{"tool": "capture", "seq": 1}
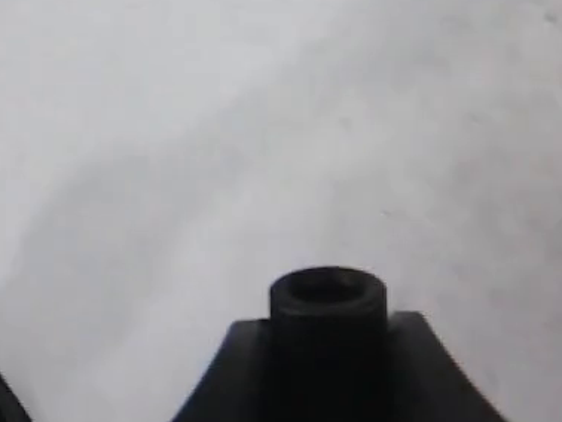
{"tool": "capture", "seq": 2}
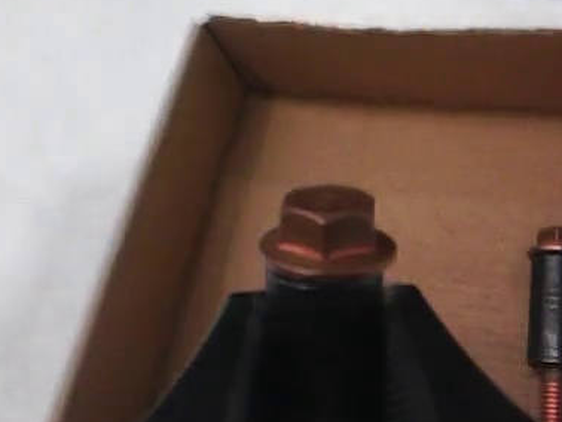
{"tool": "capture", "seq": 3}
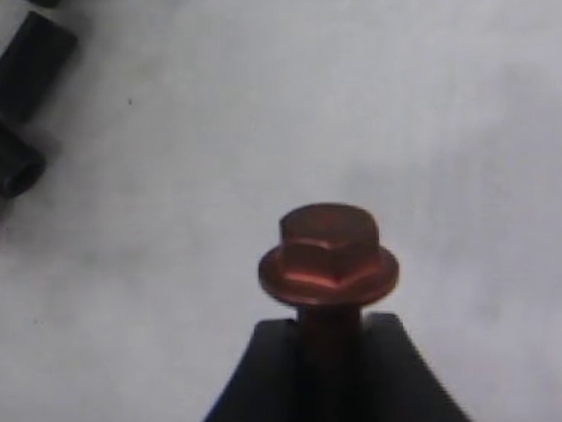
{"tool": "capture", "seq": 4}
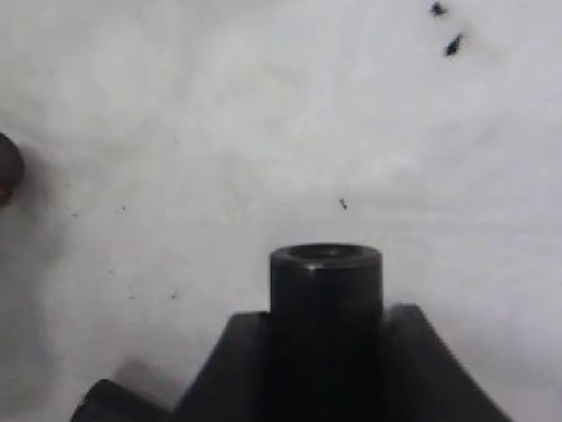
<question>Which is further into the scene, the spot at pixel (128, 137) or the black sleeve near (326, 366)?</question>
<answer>The farther one is the spot at pixel (128, 137).</answer>
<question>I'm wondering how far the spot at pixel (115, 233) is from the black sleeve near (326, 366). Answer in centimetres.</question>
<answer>11.5 centimeters or so.</answer>
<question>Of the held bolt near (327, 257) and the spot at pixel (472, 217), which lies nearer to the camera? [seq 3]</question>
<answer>the held bolt near (327, 257)</answer>
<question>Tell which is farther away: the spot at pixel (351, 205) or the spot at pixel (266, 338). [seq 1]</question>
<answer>The spot at pixel (351, 205) sits farther back.</answer>
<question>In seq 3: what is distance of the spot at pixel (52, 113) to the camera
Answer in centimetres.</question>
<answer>25.0 centimeters.</answer>
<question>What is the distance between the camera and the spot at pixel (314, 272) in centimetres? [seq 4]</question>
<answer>Close to 10.4 centimeters.</answer>
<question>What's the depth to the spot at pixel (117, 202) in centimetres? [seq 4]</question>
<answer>Roughly 20.6 centimeters from the viewpoint.</answer>
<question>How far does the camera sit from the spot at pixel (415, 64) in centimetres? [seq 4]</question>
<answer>19.7 centimeters.</answer>
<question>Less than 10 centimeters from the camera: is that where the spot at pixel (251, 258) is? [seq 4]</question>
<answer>No.</answer>
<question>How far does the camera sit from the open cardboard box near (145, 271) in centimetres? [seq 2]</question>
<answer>Around 30.8 centimeters.</answer>
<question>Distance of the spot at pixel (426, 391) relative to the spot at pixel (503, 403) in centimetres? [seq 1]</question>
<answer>Around 17.1 centimeters.</answer>
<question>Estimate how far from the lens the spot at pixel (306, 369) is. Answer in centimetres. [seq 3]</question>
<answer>Roughly 10.1 centimeters.</answer>
